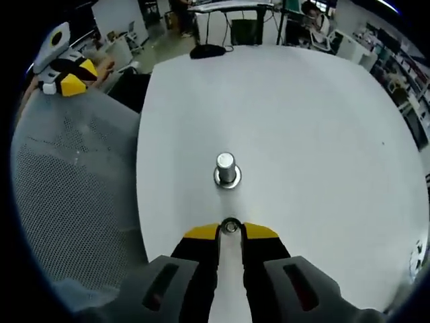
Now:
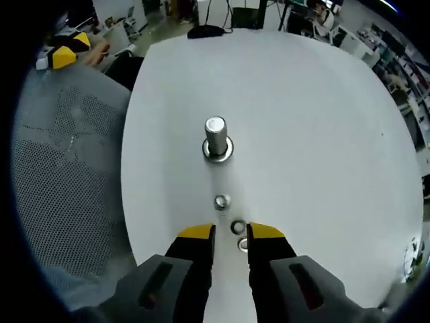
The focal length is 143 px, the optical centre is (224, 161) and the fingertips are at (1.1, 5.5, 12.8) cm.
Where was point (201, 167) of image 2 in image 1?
[212, 192]
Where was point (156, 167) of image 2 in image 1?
[170, 189]
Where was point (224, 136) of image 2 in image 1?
[233, 167]
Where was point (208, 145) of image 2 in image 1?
[219, 174]
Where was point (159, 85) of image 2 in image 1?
[167, 110]
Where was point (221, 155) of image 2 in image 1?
[230, 182]
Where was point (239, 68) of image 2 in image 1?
[242, 91]
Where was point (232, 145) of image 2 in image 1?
[240, 172]
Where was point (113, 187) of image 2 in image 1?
[125, 198]
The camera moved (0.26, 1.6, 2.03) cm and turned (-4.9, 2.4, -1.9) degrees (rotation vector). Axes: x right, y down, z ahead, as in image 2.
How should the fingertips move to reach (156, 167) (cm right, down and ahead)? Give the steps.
Match in image 1: (170, 189)
Lens distortion: small
With the camera's turn undone = (170, 189) rotated by (4.9, -2.4, 1.9) degrees = (163, 175)
Shift in y = 175 - 167 = 8 px, too small to triangulate
Depth by eye ~ 17.7 cm
Right of the camera ~ -9.2 cm
Down from the camera ~ 0.8 cm
From the fingertips = (right, down, depth) - fingertips = (-9.2, 0.8, 17.7) - (1.1, 5.5, 12.8) = (-10.3, -4.7, 4.9) cm
If I closed now, would that point be between the fingertips? no
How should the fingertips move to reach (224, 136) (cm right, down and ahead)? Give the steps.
Match in image 1: (233, 167)
Lens distortion: small
With the camera's turn undone = (233, 167) rotated by (4.9, -2.4, 1.9) degrees = (227, 155)
Shift in y = 155 - 136 = 19 px
Pixels from centre = 155 - 161 = -6 px
Depth = (focal length * move down - pixels from centre * move ahead) / shift = (143 * 1.6 - (-6) * 2.03) / 19 = (228.8 - (-12.18)) / 19 = 240.98 / 19 = 12.7 cm
Right of the camera = (x - centre x) * depth / focal length = (224 - 224) * 12.7 / 143 = 0.0 cm
Down from the camera = (y - centre y) * depth / focal length = (136 - 161) * 12.7 / 143 = -2.2 cm
From the fingertips = (right, down, depth) - fingertips = (0.0, -2.2, 12.7) - (1.1, 5.5, 12.8) = (-1.1, -7.7, -0.1) cm
If I closed now, would that point be between the fingertips? no
